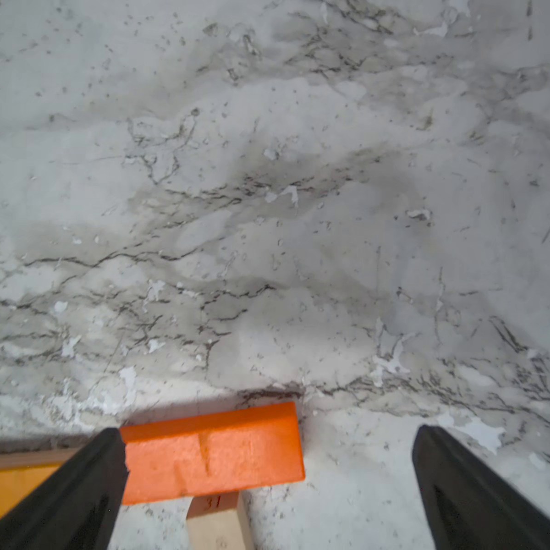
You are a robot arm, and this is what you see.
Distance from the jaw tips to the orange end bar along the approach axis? 0.029 m.
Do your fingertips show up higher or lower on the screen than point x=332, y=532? Higher.
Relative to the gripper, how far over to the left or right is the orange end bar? 0.018 m to the left.
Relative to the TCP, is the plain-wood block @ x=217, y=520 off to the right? No.
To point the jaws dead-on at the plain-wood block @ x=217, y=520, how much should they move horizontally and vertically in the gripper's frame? 0.022 m to the left / 0.071 m down.
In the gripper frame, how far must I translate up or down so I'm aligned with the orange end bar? 0.043 m down.
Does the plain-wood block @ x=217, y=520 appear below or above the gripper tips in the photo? Below.
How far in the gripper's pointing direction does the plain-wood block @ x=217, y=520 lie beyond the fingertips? 0.017 m.
